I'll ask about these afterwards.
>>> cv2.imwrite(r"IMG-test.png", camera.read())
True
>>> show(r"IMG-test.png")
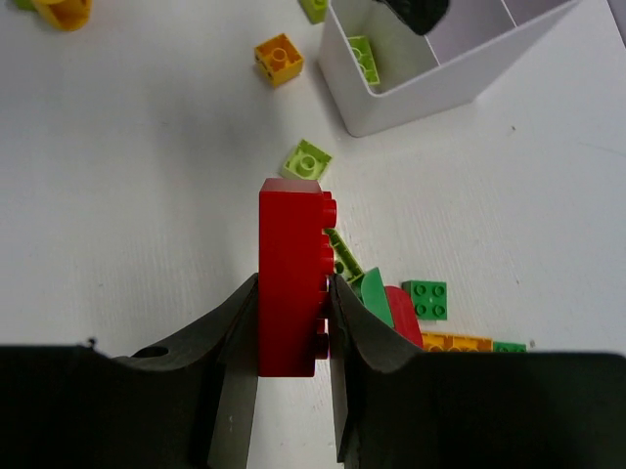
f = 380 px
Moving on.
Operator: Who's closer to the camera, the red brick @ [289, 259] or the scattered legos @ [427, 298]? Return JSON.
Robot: {"value": "red brick"}
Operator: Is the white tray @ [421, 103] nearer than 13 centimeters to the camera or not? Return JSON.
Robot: {"value": false}
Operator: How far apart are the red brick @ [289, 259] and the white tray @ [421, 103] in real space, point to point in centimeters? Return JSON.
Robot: {"value_cm": 26}
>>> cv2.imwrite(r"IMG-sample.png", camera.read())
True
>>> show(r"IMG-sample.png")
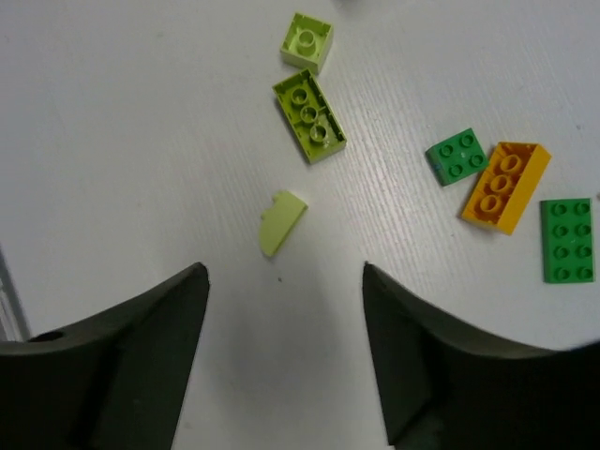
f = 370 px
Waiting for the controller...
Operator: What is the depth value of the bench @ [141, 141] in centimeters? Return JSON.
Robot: {"value_cm": 31}
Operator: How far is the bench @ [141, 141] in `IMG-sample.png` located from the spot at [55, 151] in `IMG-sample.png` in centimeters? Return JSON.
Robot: {"value_cm": 8}
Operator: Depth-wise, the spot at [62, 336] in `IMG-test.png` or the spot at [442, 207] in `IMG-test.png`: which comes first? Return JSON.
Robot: {"value": "spot at [62, 336] in `IMG-test.png`"}
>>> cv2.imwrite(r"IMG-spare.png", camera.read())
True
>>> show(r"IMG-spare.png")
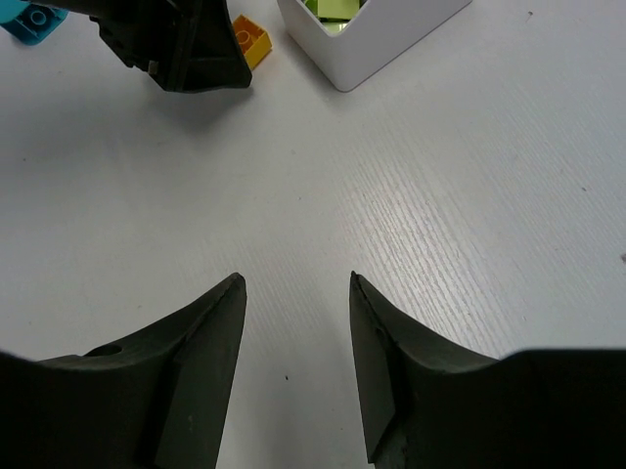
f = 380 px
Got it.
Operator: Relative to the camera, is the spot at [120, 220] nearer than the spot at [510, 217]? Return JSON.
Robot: {"value": false}
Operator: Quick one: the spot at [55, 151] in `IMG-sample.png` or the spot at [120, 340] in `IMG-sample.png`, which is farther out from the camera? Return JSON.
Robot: {"value": "spot at [55, 151] in `IMG-sample.png`"}
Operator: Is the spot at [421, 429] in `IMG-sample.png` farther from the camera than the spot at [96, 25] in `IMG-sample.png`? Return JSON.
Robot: {"value": false}
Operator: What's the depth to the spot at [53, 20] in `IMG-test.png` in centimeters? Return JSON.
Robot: {"value_cm": 32}
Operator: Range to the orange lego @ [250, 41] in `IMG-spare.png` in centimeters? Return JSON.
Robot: {"value_cm": 32}
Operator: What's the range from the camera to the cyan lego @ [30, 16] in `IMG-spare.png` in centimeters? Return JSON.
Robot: {"value_cm": 37}
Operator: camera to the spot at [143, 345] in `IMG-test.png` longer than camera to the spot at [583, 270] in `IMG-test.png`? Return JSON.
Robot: {"value": false}
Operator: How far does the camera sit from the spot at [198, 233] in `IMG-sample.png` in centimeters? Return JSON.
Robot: {"value_cm": 31}
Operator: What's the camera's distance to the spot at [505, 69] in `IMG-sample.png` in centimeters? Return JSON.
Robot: {"value_cm": 28}
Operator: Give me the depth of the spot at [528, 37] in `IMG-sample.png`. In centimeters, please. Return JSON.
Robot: {"value_cm": 28}
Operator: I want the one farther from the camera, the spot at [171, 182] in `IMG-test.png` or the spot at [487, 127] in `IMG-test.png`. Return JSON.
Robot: {"value": "spot at [487, 127] in `IMG-test.png`"}
